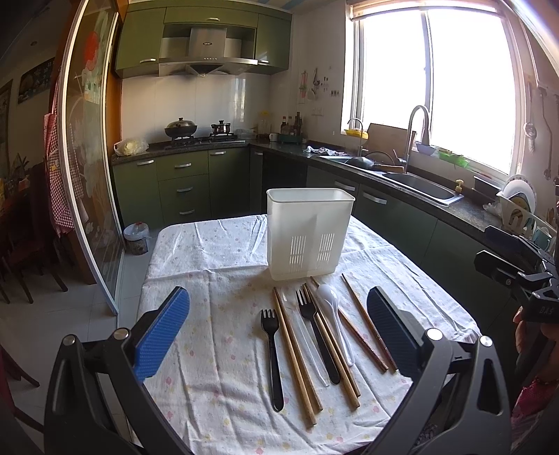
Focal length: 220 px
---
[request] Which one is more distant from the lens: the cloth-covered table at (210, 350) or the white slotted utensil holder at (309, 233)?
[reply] It's the white slotted utensil holder.
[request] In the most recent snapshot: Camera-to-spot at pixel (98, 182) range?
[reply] Looks like 1.067 meters.
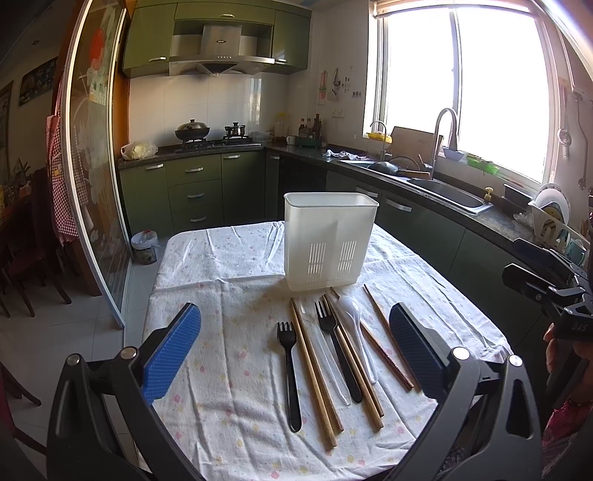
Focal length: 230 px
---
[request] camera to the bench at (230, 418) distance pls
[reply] 0.187 meters.
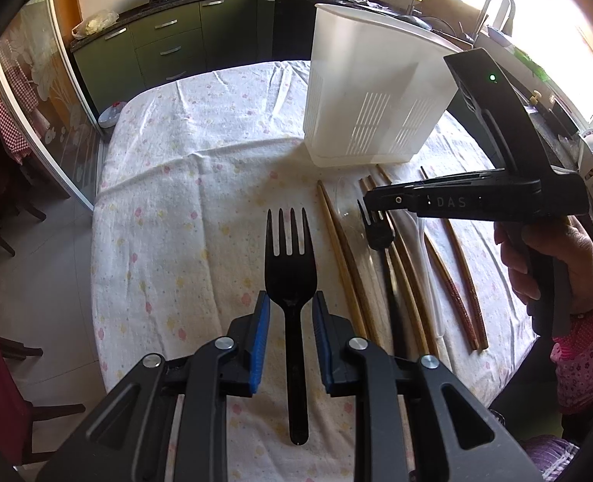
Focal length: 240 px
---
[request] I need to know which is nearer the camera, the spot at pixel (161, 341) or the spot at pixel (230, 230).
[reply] Going with the spot at pixel (161, 341).
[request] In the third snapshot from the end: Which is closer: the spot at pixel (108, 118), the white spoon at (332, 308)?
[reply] The nearer one is the white spoon at (332, 308).
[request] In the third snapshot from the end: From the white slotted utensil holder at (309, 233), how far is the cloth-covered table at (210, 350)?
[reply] 0.238 meters
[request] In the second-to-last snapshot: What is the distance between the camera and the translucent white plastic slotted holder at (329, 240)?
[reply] Looks like 0.349 meters.
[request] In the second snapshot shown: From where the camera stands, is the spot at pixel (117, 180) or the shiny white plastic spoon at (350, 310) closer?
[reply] The shiny white plastic spoon at (350, 310) is closest.
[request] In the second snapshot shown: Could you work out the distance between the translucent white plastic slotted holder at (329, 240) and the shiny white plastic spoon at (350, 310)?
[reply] They're about 0.113 meters apart.
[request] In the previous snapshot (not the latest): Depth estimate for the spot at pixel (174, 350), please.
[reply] Approximately 0.079 meters.
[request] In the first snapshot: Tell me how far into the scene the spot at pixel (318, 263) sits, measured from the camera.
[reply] It's about 0.392 meters away.
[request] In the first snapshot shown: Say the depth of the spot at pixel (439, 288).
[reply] It's 0.364 meters away.
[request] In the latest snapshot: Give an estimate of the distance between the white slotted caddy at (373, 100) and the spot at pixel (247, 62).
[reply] Close to 1.861 meters.
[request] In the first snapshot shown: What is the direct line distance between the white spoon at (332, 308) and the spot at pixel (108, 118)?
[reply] Around 2.056 meters.
